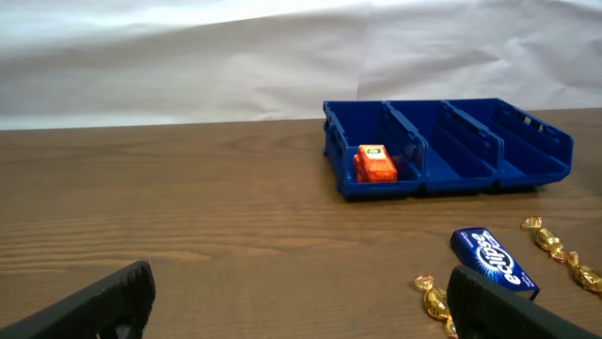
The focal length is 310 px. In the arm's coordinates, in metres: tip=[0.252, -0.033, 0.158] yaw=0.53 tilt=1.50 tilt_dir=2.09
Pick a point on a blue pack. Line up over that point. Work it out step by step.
Blue pack: at (482, 253)
Going straight down, the gripper lands: below the image
Error right in the image ≈ 0.176 m
Error up in the image ≈ 0.156 m
Image right, in the arm's axes = (cos(yaw), sin(yaw)) = (cos(0.53), sin(0.53)) = (0.863, 0.506)
Image up, in the arm's axes = (-sin(yaw), cos(yaw)) = (-0.506, 0.863)
Move = error right × image right + error up × image up = 0.176 × (0.863, 0.506) + 0.156 × (-0.506, 0.863) = (0.073, 0.224) m
Goal = tip + move = (0.252, -0.033) + (0.073, 0.224) = (0.325, 0.191) m
Distance to move = √(0.073² + 0.224²) = 0.236 m
Lined up before moving (within 0.02 m)? 0.236 ≥ 0.02, so no
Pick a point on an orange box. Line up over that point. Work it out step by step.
Orange box: at (379, 170)
Going straight down, the gripper lands: below the image
Error right in the image ≈ 0.094 m
Error up in the image ≈ 0.271 m
Image right, in the arm's axes = (cos(yaw), sin(yaw)) = (cos(0.53), sin(0.53)) = (0.863, 0.506)
Image up, in the arm's axes = (-sin(yaw), cos(yaw)) = (-0.506, 0.863)
Move = error right × image right + error up × image up = 0.094 × (0.863, 0.506) + 0.271 × (-0.506, 0.863) = (-0.056, 0.281) m
Goal = tip + move = (0.252, -0.033) + (-0.056, 0.281) = (0.196, 0.248) m
Distance to move = √((-0.056)² + 0.281²) = 0.287 m
Lined up before moving (within 0.02 m)? 0.287 ≥ 0.02, so no
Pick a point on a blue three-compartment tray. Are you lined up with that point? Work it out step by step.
Blue three-compartment tray: at (467, 145)
Going straight down, the gripper lands: below the image
Error right in the image ≈ 0.226 m
Error up in the image ≈ 0.335 m
Image right, in the arm's axes = (cos(yaw), sin(yaw)) = (cos(0.53), sin(0.53)) = (0.863, 0.506)
Image up, in the arm's axes = (-sin(yaw), cos(yaw)) = (-0.506, 0.863)
Move = error right × image right + error up × image up = 0.226 × (0.863, 0.506) + 0.335 × (-0.506, 0.863) = (0.026, 0.403) m
Goal = tip + move = (0.252, -0.033) + (0.026, 0.403) = (0.278, 0.370) m
Distance to move = √(0.026² + 0.403²) = 0.404 m
Lined up (within 0.02 m)? 0.404 ≥ 0.02, so no
